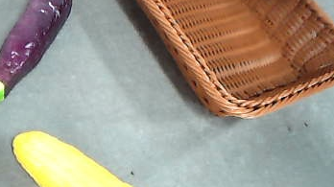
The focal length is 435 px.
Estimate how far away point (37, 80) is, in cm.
41.6
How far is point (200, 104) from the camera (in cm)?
45.8
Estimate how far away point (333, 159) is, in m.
0.469
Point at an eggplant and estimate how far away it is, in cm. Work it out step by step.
Location: (27, 39)
Edge pixels: (6, 38), (41, 59)
Span in pixels = sqrt((41 - 6)^2 + (59 - 38)^2) = 41 px
Real span ≈ 3.5 cm
Distance from the camera = focal length * real span / span in pixels = 435 * 3.5 / 41 = 37.1 cm
